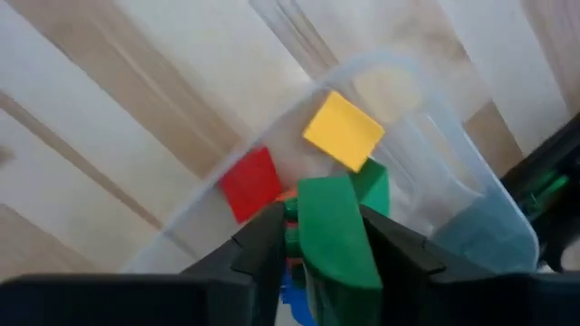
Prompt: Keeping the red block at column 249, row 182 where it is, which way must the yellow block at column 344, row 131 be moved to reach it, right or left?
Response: left

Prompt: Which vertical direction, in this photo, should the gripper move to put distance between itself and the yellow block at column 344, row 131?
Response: down

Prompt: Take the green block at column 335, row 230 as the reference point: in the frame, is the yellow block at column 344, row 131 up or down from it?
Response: up

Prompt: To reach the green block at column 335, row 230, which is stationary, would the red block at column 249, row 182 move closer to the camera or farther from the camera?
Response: closer

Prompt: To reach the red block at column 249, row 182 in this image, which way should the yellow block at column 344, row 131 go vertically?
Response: down

